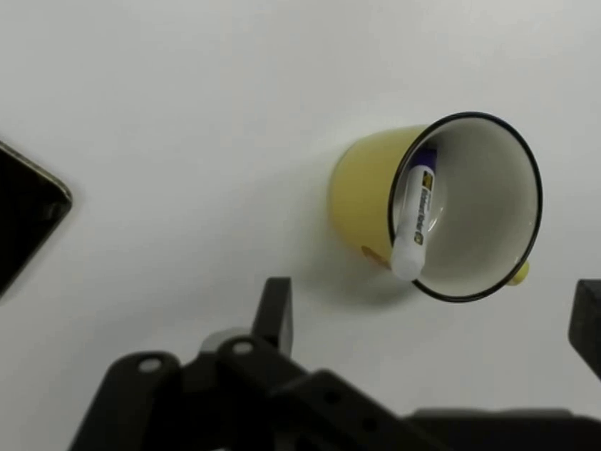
| dist the marker seen at (414, 221) to the point at (175, 39) (centimetres) | 16 |
| Distance (the point at (479, 188), the point at (91, 439)) (centimetres) | 27 |
| nearer of the point at (479, 188) and the marker seen at (414, 221) | marker seen at (414, 221) |
| greater camera distance (the point at (175, 39), the point at (91, 439)) | point at (175, 39) |
